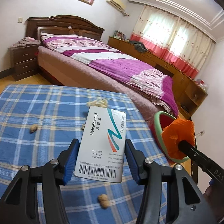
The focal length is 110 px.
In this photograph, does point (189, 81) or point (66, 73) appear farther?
point (189, 81)

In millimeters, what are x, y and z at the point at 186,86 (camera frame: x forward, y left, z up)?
(2206, -1964, 667)

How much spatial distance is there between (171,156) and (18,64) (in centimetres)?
179.2

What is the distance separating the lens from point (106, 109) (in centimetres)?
13.7

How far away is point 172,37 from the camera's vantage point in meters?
2.208

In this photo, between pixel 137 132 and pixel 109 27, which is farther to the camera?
pixel 109 27

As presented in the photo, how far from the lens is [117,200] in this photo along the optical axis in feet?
0.554

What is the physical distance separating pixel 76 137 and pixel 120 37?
145.29 inches

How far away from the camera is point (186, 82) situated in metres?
2.213

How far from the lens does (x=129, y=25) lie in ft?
8.887

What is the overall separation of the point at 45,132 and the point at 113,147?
20.4cm

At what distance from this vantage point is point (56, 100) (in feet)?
1.055

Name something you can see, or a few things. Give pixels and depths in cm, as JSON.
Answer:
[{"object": "crumpled pale wrapper", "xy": [97, 103], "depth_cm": 31.0}]

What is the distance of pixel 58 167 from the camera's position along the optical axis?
0.227 ft

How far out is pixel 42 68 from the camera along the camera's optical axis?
121.7cm

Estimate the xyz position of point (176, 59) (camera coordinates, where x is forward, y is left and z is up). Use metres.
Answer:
(2.518, -2.005, 1.614)

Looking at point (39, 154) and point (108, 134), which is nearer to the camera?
point (108, 134)

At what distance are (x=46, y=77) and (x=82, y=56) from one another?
0.715 metres
